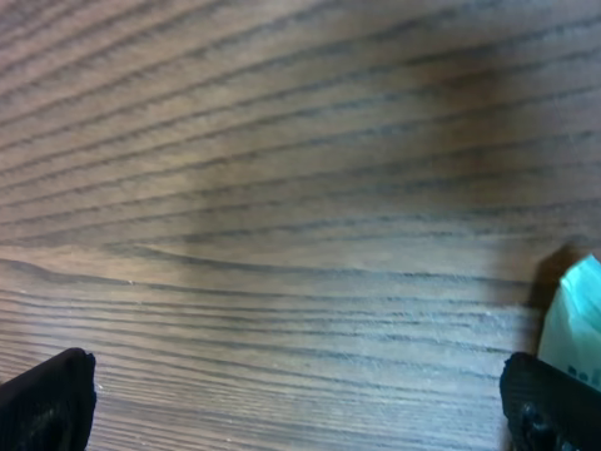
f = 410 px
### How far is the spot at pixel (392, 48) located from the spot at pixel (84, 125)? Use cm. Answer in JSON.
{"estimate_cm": 10}

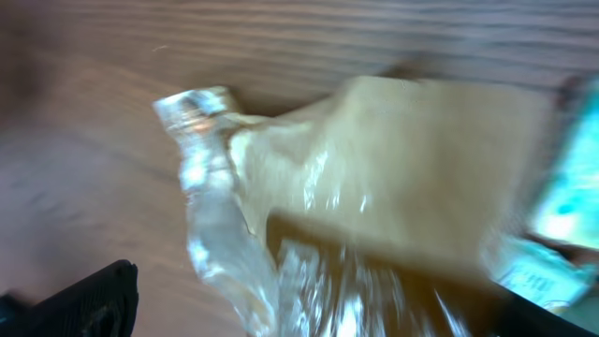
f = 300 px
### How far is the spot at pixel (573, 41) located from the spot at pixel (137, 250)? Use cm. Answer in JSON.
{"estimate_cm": 36}

